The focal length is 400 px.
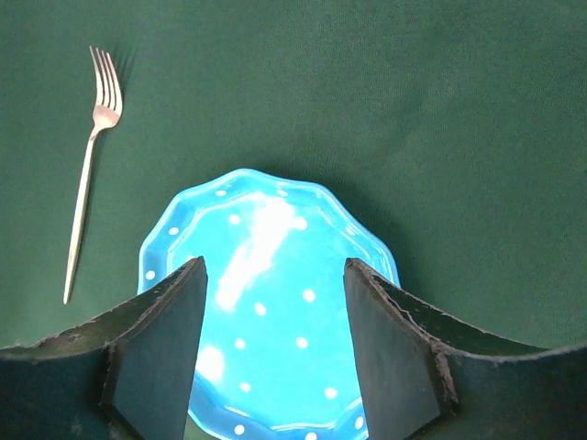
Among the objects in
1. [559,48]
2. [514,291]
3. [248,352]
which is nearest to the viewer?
[559,48]

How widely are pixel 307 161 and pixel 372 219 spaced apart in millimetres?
54

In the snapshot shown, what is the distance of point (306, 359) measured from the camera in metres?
0.26

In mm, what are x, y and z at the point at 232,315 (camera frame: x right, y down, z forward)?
(-44, 68, 280)

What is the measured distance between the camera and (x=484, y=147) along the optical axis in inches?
8.40

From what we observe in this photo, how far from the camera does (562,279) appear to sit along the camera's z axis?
0.689 feet

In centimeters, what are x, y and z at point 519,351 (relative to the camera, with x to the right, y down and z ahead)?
(3.8, 2.2, 6.7)

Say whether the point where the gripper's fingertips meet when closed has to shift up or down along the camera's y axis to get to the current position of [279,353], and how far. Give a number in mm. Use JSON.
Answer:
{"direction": "down", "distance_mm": 74}

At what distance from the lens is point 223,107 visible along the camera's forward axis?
0.27m

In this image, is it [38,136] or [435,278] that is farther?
[38,136]

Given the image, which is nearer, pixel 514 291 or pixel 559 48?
pixel 559 48

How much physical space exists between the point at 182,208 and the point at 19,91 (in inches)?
7.91

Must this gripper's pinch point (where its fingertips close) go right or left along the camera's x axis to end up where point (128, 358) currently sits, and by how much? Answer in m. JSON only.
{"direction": "left", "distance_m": 0.023}

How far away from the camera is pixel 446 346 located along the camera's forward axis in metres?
0.07

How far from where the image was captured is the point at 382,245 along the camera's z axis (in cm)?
21.9

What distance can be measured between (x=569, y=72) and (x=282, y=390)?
0.818 feet

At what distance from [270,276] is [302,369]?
67 mm

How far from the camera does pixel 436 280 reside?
233 millimetres

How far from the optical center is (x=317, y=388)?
0.868ft

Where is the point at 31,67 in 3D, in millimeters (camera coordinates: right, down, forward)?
(-220, -128, 322)

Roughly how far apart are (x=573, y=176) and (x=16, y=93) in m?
0.41

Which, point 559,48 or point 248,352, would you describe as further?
point 248,352

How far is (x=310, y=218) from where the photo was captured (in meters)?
0.25

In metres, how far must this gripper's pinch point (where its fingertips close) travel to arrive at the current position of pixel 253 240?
0.12

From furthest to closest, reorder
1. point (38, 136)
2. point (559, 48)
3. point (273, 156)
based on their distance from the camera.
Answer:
point (38, 136) → point (273, 156) → point (559, 48)

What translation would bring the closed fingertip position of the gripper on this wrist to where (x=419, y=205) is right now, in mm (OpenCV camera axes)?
(79, -25, 80)

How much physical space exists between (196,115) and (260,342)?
0.540ft
